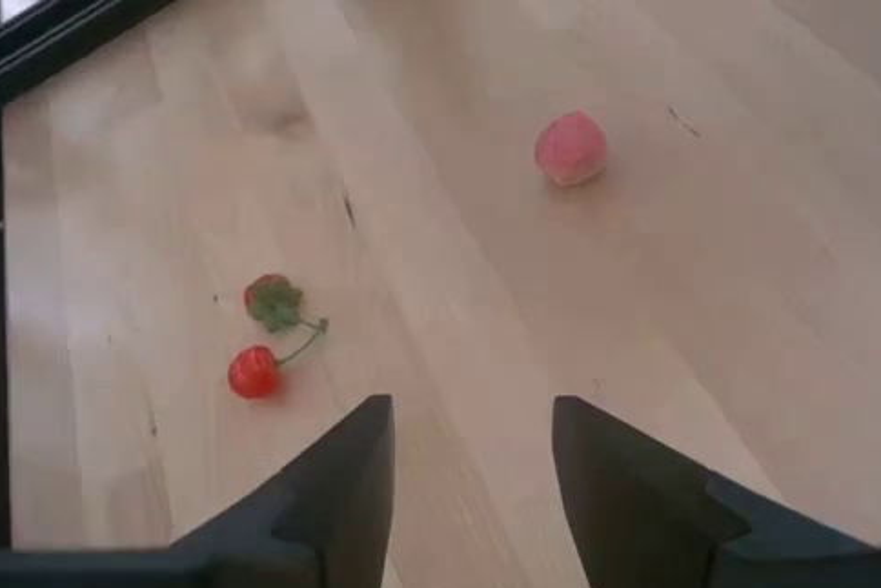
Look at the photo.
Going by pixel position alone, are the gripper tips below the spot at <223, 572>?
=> No.
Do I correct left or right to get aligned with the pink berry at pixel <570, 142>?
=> In the photo, the pink berry at pixel <570, 142> is found to the right of the gripper.
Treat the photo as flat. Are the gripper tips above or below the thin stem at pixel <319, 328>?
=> The gripper tips appear below the thin stem at pixel <319, 328> in the photo.
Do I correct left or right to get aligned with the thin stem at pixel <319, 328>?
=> In the photo, the thin stem at pixel <319, 328> is found to the left of the gripper.
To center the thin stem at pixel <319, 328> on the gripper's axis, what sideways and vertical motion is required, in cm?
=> In the gripper frame, pointing the fingers straight at the thin stem at pixel <319, 328> calls for a shift of 6.8 centimeters left and 4.8 centimeters down.
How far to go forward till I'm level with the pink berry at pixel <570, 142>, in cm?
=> The axial distance from the jaws to the pink berry at pixel <570, 142> is 18.3 centimeters.
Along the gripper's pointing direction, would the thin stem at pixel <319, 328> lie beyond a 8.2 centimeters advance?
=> Yes
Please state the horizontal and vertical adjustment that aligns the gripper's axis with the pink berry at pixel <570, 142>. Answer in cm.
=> Aligning the claw with the pink berry at pixel <570, 142> in the end effector's frame takes 5.1 centimeters right and 4.1 centimeters up.
